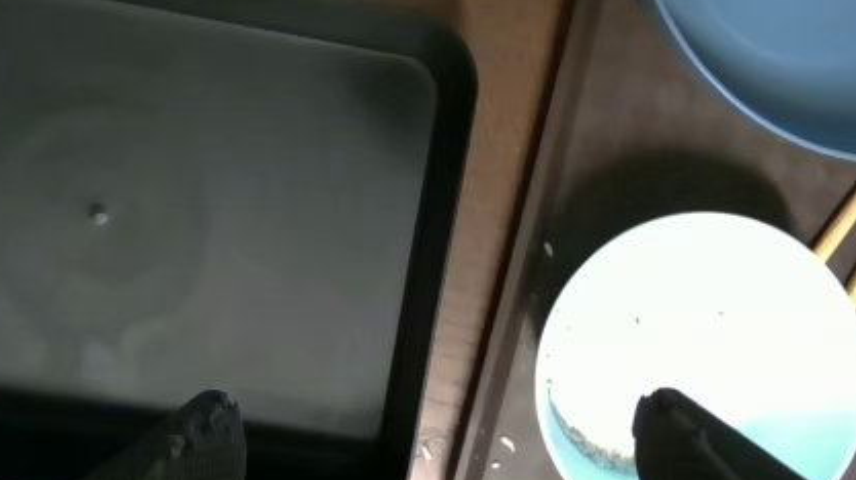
1. Is the fingertip distance to the brown tray located at (655, 150) shorter than 14 centimeters?
no
2. Quick one: lateral offset from the jaws to the black tray located at (122, 154)?
left: 12.5 centimeters
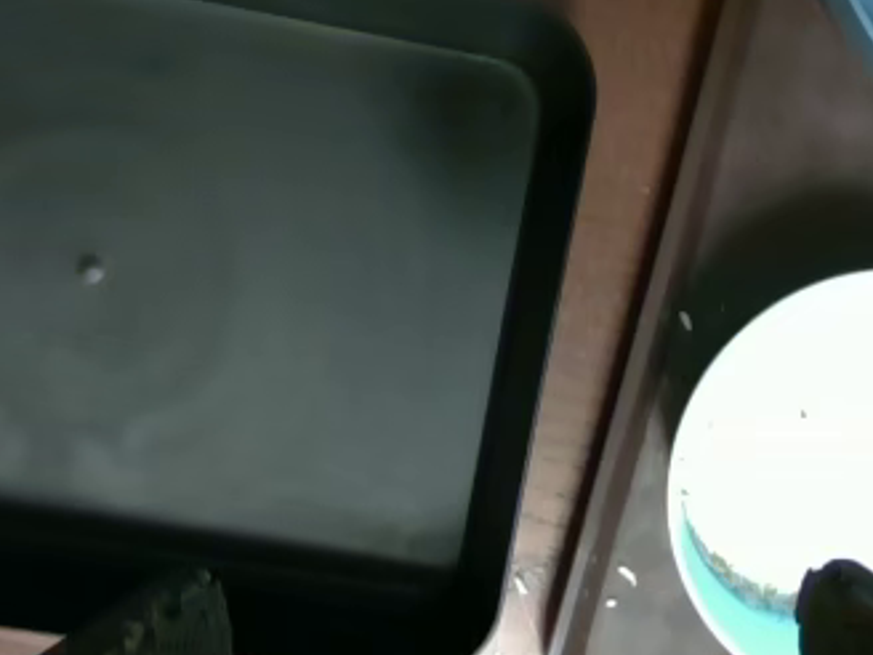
3. Is the fingertip distance to the black tray located at (113, 206) shorter than 30 centimeters?
yes
4. Quick one: lateral offset from the jaws to the brown tray located at (829, 190)?
right: 10.3 centimeters
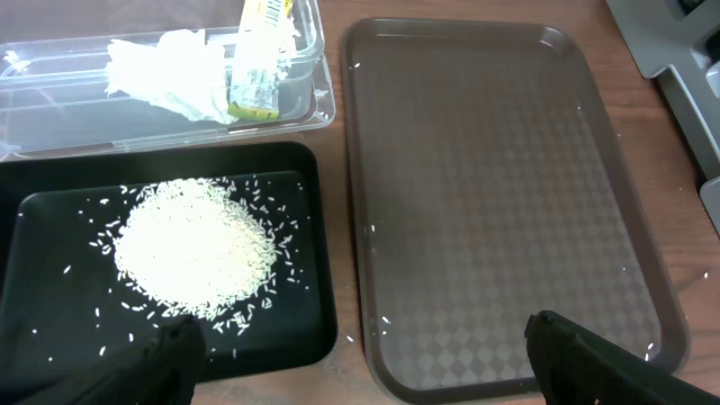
5. Is the fingertip distance to the brown tray located at (503, 235) shorter than 10 centimeters?
no
6. Quick one: lateral offset from the jaws to the black tray located at (51, 298)?
left: 25.3 centimeters
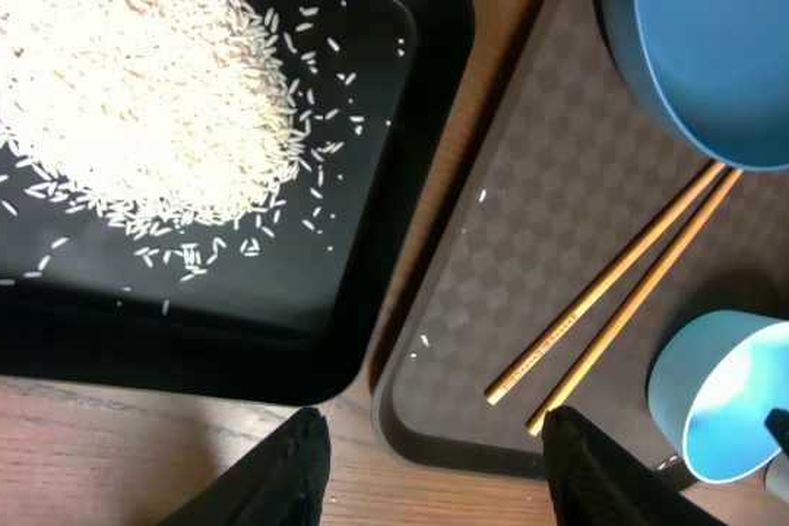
7. Is the fingertip distance to the black tray located at (260, 336) shorter than 8 centimeters?
no
